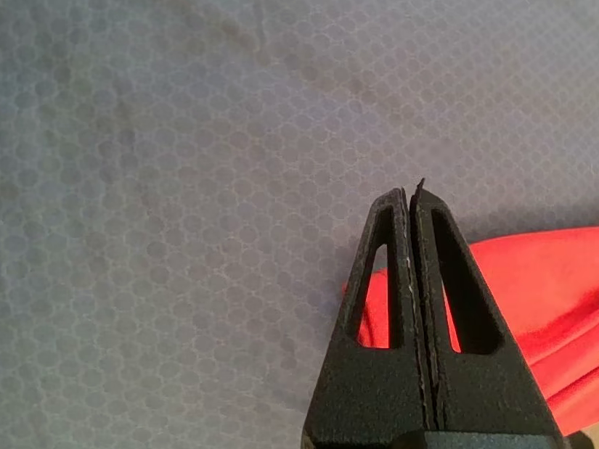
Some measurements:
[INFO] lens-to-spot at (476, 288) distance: 0.091 m
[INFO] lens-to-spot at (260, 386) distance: 0.191 m
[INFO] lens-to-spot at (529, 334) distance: 0.217 m
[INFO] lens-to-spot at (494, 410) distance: 0.069 m
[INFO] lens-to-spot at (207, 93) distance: 0.179 m
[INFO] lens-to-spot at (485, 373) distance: 0.075 m
